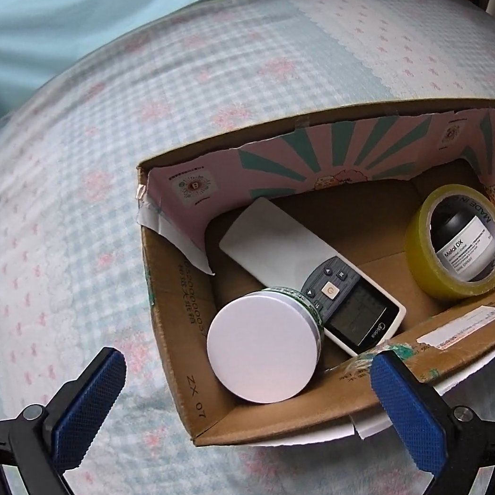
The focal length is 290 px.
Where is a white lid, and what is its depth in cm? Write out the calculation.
Location: (263, 340)
Edge pixels: (209, 329), (316, 364)
Size in pixels = √((316 − 209)² + (364 − 329)²) = 113 px
Physical size ≈ 6.8 cm
Distance from the camera = focal length × physical size ÷ size in pixels = 290 × 6.8 ÷ 113 = 17.5 cm
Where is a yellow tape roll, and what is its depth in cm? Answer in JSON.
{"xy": [427, 268], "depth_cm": 19.8}
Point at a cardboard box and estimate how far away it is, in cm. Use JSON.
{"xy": [363, 218], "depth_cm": 24.4}
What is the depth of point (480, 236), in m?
0.17
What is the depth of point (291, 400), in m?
0.16
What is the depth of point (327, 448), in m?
0.20
